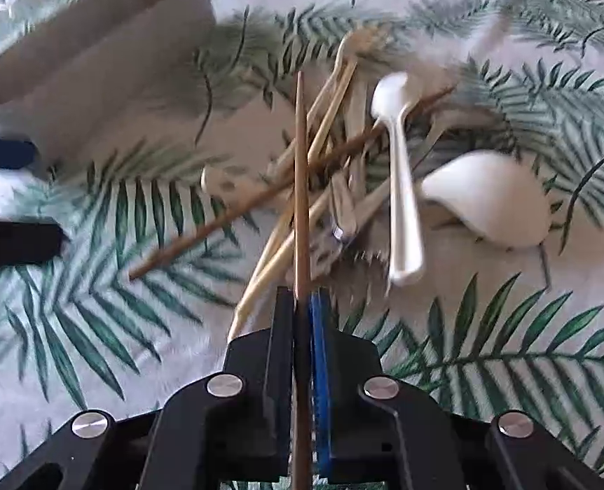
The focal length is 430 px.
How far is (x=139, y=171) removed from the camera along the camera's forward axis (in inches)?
9.30

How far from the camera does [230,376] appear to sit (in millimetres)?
87

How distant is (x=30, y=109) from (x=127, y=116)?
0.242ft

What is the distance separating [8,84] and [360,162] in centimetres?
29.7

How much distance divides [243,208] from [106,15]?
0.923ft

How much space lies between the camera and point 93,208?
22.3cm

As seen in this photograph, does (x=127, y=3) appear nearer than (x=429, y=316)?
No

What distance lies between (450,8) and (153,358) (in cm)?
36.1

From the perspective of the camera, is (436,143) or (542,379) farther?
(436,143)

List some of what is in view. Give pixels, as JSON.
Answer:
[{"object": "dark wooden chopstick", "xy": [300, 171]}]

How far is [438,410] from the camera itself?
0.075 metres

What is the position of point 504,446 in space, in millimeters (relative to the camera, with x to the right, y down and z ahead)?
(35, 37, 64)

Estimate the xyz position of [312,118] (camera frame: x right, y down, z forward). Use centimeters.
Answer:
(0.6, -7.3, 24.2)

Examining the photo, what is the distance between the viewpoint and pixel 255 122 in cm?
25.2

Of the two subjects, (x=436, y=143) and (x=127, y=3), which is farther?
(x=127, y=3)

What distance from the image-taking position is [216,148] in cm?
24.2

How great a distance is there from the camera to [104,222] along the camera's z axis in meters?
0.216

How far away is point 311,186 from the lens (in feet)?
0.692
